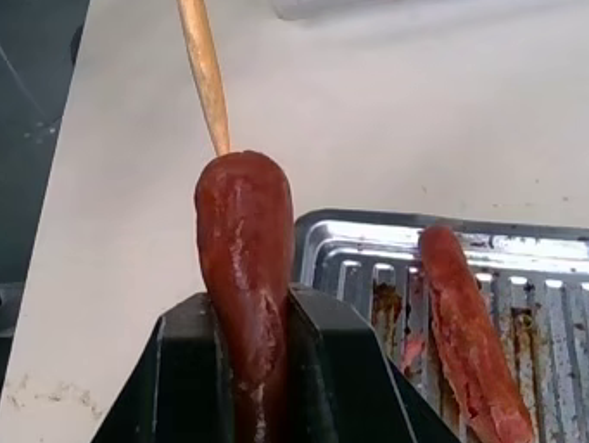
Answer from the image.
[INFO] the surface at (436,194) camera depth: 0.309 meters.
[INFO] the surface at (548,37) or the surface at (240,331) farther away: The surface at (548,37).
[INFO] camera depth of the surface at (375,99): 0.356 meters.
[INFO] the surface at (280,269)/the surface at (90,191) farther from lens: The surface at (90,191).
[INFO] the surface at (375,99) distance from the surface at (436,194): 0.072 meters.
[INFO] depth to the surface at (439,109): 0.350 meters.
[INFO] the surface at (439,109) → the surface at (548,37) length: 0.093 meters.
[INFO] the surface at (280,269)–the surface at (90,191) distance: 0.236 meters.
